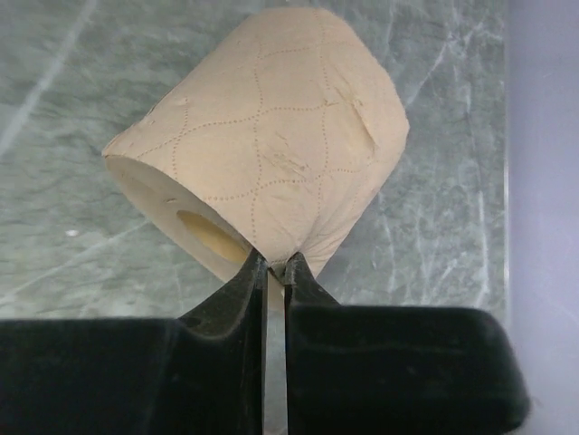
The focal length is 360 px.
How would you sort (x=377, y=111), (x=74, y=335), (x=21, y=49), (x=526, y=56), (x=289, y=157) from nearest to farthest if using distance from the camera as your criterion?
(x=74, y=335), (x=289, y=157), (x=377, y=111), (x=21, y=49), (x=526, y=56)

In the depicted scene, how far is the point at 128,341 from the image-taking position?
4.3 cm

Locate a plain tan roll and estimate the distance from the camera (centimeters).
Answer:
(271, 172), 13.3 centimeters

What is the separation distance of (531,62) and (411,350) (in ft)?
1.661

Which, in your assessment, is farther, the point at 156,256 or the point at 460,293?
the point at 460,293

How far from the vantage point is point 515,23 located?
17.13 inches

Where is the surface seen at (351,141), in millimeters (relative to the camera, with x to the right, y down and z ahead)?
(24, -31, 152)

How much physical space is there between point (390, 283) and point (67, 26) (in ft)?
0.926

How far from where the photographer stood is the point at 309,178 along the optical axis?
5.56 inches

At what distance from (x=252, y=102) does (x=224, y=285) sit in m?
0.073

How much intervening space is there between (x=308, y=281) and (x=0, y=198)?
176mm

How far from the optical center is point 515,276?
1.283 feet

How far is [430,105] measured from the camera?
0.330 metres

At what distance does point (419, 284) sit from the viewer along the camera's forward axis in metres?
0.313

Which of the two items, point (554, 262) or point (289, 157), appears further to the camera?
point (554, 262)

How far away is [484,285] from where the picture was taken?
1.162 ft

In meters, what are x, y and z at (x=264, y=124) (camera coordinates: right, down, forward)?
(-0.012, -0.034, 0.135)

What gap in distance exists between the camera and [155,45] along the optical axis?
22.0 cm
